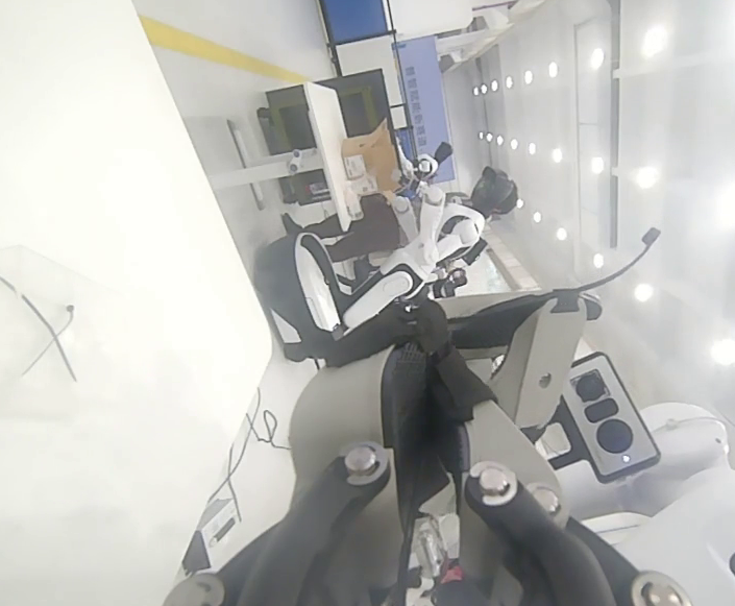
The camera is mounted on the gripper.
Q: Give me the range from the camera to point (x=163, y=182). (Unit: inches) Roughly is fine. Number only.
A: 24
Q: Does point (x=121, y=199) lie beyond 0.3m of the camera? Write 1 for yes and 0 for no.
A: 1
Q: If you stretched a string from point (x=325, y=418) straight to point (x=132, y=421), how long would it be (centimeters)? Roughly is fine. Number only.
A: 39
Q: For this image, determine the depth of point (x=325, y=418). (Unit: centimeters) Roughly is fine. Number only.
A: 11
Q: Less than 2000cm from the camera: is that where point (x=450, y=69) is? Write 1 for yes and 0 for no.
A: 1
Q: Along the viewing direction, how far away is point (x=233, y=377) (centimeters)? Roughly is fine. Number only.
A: 64
